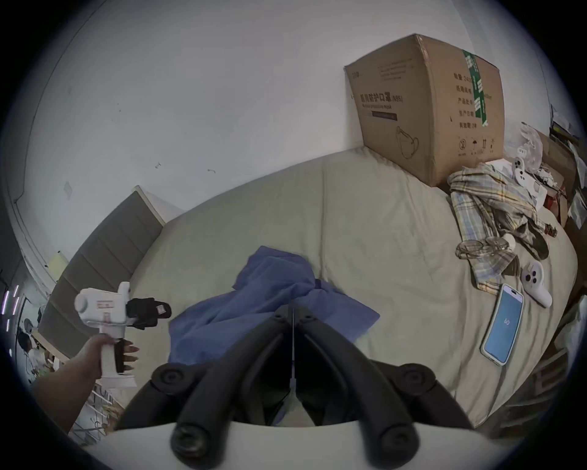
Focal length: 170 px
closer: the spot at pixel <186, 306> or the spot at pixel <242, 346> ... The spot at pixel <242, 346>
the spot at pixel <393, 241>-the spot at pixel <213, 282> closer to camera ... The spot at pixel <393, 241>
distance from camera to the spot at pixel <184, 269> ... 0.54 m
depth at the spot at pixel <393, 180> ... 0.53 m
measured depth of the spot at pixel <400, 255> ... 0.32 m
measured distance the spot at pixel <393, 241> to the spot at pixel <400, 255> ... 0.04 m
